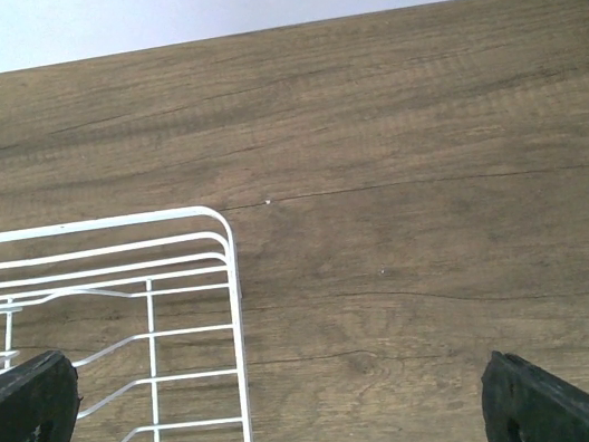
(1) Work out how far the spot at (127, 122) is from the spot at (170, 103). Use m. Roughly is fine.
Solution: The estimated distance from the spot at (170, 103) to the spot at (127, 122) is 0.04 m.
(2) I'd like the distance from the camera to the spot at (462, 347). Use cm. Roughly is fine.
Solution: From where the picture was taken, the spot at (462, 347) is about 32 cm away.
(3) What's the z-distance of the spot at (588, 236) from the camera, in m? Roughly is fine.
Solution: Relative to the camera, the spot at (588, 236) sits at a depth of 0.33 m.
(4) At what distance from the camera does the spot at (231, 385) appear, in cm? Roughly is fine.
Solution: The z-distance from the camera to the spot at (231, 385) is 31 cm.
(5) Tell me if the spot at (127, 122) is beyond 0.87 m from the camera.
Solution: No.
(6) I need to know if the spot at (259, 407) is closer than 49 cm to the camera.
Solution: Yes.
